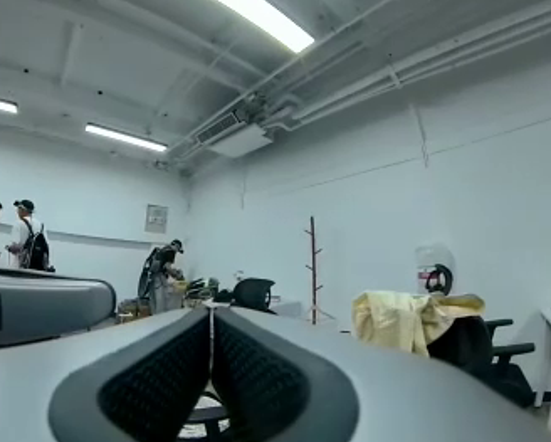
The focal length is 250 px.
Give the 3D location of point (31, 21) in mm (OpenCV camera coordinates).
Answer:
(-2482, -2064, 1329)

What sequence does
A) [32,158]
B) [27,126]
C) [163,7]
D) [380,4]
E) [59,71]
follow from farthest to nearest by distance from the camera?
[32,158]
[27,126]
[59,71]
[163,7]
[380,4]

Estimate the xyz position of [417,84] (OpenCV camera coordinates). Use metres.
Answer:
(1.536, -1.332, 2.320)

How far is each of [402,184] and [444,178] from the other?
0.394 meters

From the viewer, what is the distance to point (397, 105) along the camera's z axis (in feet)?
8.111

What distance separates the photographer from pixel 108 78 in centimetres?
250.5

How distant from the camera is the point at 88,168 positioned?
11.965 feet

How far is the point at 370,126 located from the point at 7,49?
14.711 ft

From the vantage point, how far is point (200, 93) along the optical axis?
3.089 metres

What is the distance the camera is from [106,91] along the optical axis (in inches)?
107.37

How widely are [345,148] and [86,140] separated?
4.072 metres

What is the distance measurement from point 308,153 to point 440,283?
2.231m

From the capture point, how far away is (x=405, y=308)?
469 millimetres

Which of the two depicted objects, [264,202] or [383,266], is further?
[264,202]

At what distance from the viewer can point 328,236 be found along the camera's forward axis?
2924 millimetres

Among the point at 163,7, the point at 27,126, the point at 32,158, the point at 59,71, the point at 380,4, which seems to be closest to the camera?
the point at 380,4

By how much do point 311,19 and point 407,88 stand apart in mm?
1249

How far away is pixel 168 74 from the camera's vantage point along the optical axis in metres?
2.685

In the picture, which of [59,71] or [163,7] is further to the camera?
[59,71]

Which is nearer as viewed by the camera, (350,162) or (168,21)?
(168,21)

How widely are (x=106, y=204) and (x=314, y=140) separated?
373.1 cm

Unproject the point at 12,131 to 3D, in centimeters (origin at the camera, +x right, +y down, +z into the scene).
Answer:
(-431.5, -135.7, 259.3)

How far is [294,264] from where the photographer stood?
3.183m
